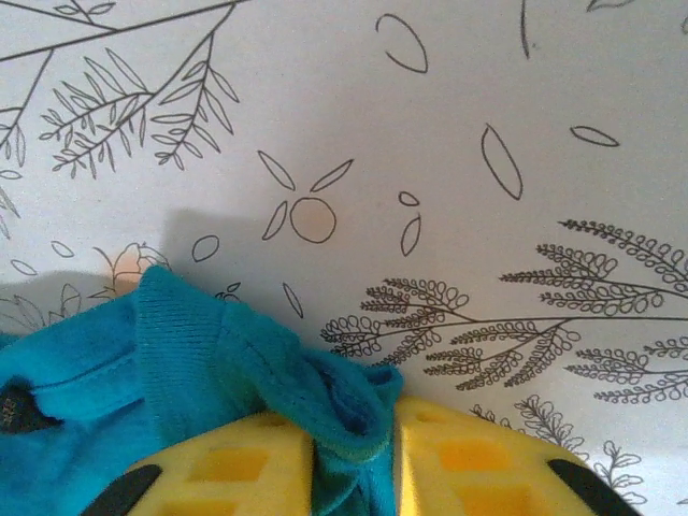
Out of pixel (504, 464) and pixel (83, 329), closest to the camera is pixel (504, 464).
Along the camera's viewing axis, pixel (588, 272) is 0.071 m out.
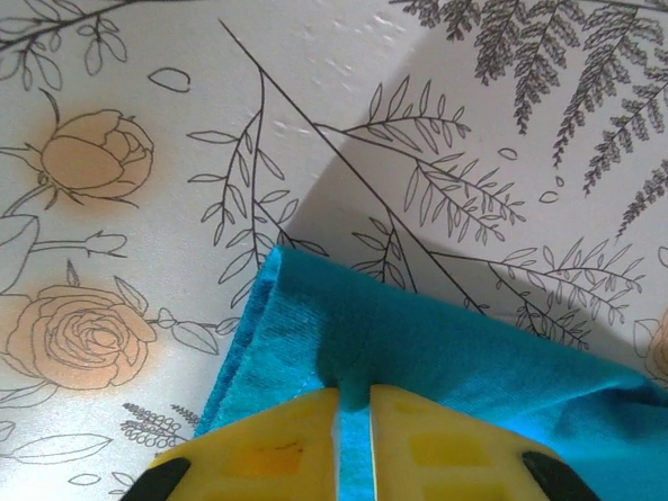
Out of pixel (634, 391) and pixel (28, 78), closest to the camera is pixel (28, 78).
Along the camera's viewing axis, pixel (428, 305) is 0.102 m out.
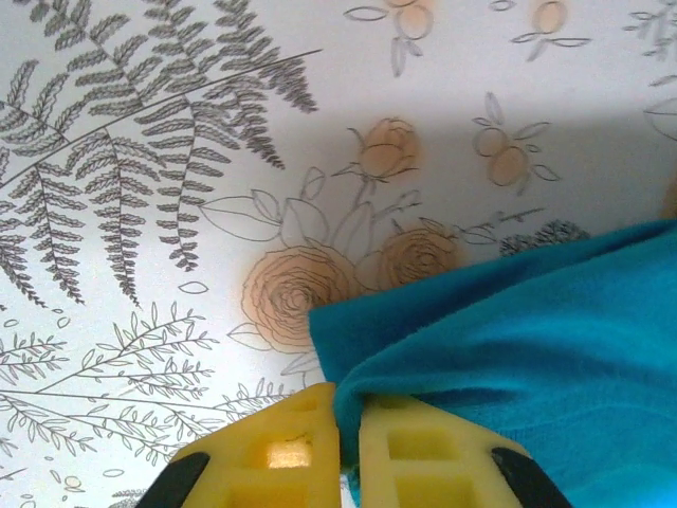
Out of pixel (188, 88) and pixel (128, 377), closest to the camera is pixel (188, 88).
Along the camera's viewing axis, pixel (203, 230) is 0.131 m out.
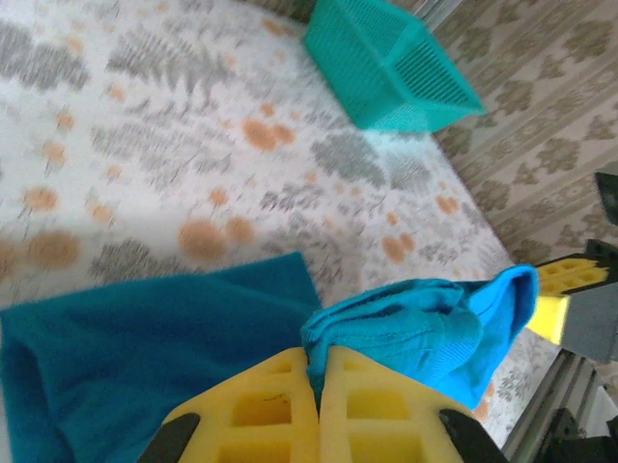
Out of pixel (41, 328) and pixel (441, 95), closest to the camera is pixel (41, 328).
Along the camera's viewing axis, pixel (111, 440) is 0.195 m out.
